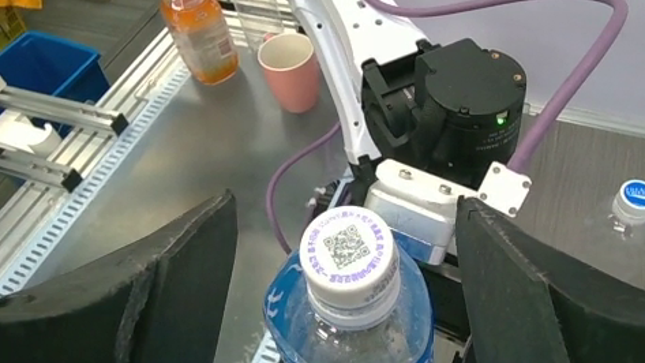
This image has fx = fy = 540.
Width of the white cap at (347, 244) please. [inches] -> 1.1 in
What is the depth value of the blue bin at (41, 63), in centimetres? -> 170.3 cm
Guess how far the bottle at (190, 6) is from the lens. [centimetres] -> 79.6 cm
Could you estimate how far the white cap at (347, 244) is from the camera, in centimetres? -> 16.1 cm
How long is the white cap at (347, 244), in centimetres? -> 4.0 cm
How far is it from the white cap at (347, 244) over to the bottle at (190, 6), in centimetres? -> 71.8 cm
